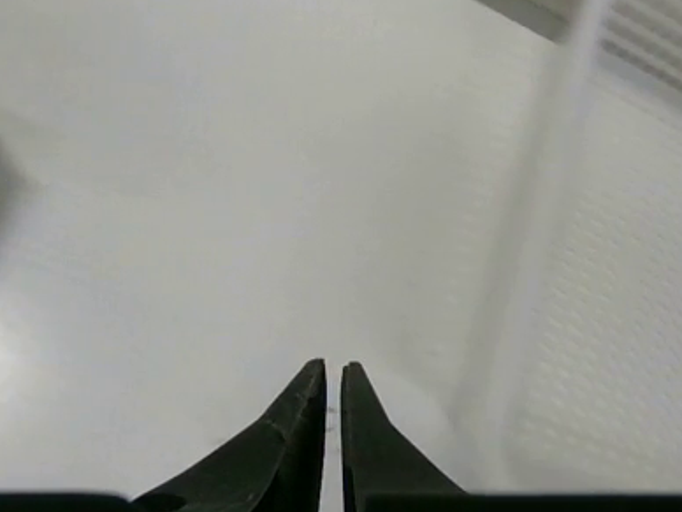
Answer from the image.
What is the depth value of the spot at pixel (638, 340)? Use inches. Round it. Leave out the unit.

18

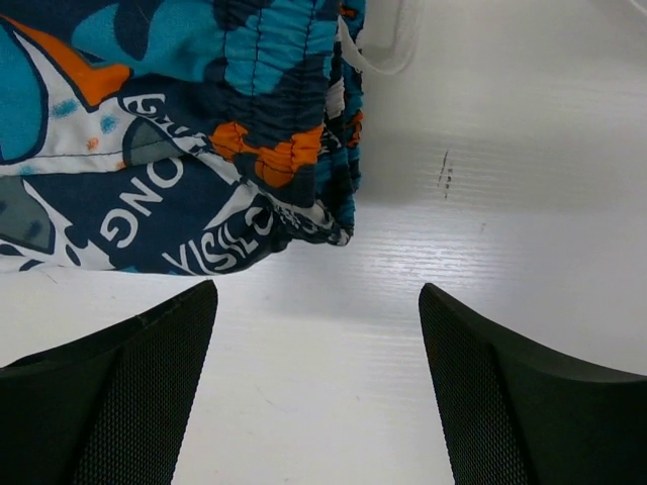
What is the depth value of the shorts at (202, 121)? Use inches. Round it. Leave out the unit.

5

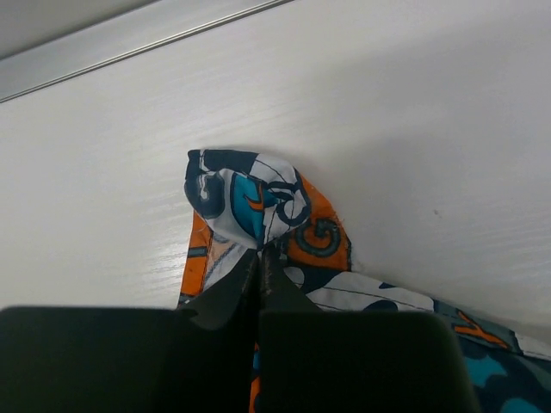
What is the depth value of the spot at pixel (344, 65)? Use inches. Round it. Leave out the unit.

6

